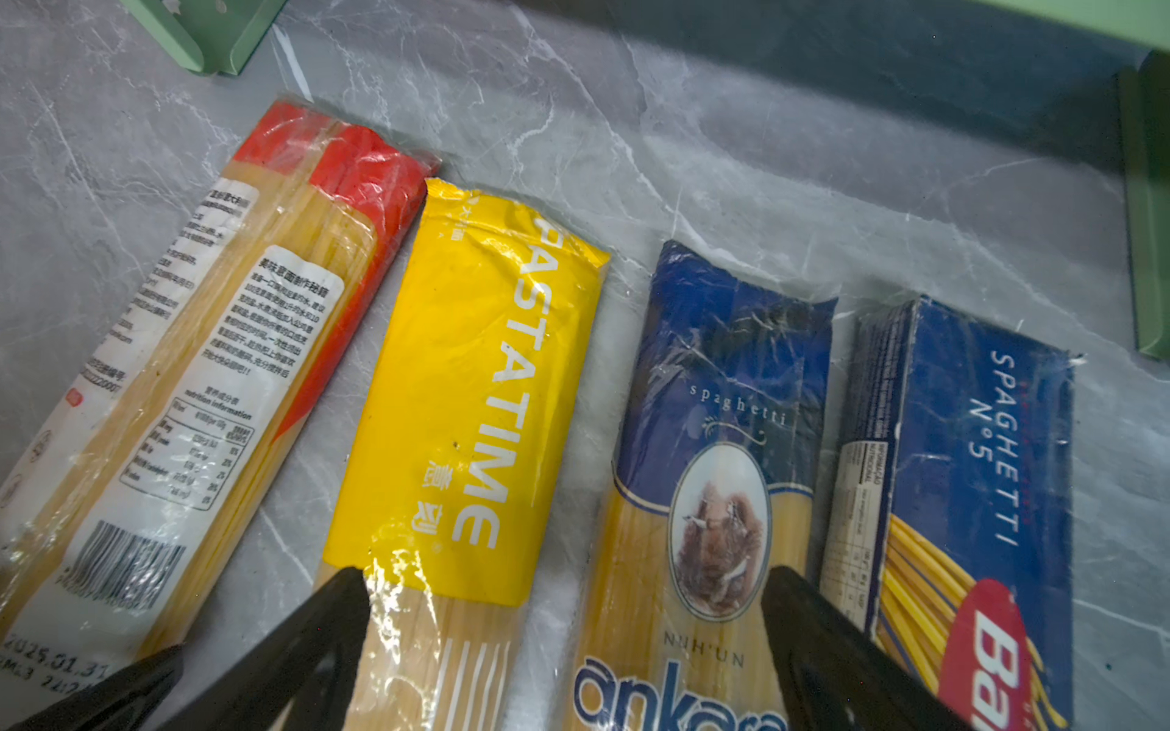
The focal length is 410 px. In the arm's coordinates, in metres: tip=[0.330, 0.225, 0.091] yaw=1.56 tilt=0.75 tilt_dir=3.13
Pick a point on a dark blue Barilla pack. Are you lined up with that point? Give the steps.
Dark blue Barilla pack: at (988, 455)
Going straight down, the gripper lands at: (566, 542)
Gap right in the picture ≈ 0.150 m
Gap up in the picture ≈ 0.031 m
Picture right, in the arm's axes = (cos(yaw), sin(yaw)) = (cos(1.56), sin(1.56)) = (0.011, 1.000)
Picture up, in the arm's axes = (-sin(yaw), cos(yaw)) = (-1.000, 0.011)
Move = gap right × picture right + gap up × picture up = 0.150 × (0.011, 1.000) + 0.031 × (-1.000, 0.011) = (-0.029, 0.150) m
Goal = tip + move = (0.330, 0.225) + (-0.029, 0.150) = (0.301, 0.375) m
Length of the move = √((-0.029)² + 0.150²) = 0.153 m
Lined up (within 0.02 m)? 0.153 ≥ 0.02, so no
